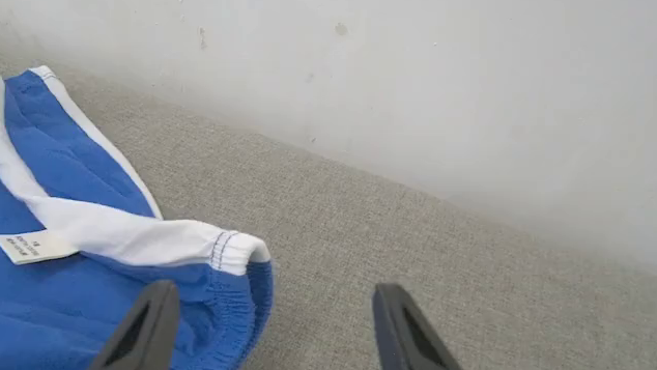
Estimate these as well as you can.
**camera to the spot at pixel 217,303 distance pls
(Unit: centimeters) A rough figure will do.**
20 centimeters.

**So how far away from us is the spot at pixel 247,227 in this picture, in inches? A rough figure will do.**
11 inches.

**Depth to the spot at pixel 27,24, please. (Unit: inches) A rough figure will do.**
21 inches.

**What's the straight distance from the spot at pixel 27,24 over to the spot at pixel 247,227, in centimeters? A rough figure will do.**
41 centimeters.

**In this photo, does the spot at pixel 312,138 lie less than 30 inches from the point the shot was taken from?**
Yes.

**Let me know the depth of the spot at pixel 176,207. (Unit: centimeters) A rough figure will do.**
29 centimeters.

